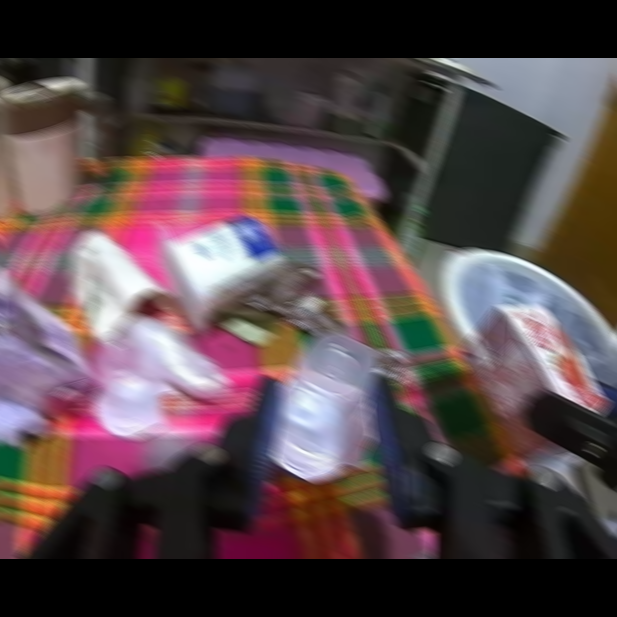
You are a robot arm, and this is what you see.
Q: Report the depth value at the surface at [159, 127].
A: The surface at [159, 127] sits 1060 mm from the camera.
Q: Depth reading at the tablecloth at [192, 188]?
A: Relative to the camera, the tablecloth at [192, 188] sits at a depth of 368 mm.
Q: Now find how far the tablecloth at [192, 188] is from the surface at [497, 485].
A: Between the surface at [497, 485] and the tablecloth at [192, 188], the distance is 392 mm.
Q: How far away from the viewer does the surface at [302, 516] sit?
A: Looking through the camera, the surface at [302, 516] is about 153 mm away.
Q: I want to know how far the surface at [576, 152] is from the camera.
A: In this image, the depth of the surface at [576, 152] is roughly 1124 mm.
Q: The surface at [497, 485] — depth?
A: From the lens, the surface at [497, 485] is about 65 mm away.
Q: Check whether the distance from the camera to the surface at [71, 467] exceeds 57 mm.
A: yep
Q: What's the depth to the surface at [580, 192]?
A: Relative to the camera, the surface at [580, 192] sits at a depth of 1172 mm.
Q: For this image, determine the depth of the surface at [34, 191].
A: The surface at [34, 191] appears at a camera distance of 266 mm.
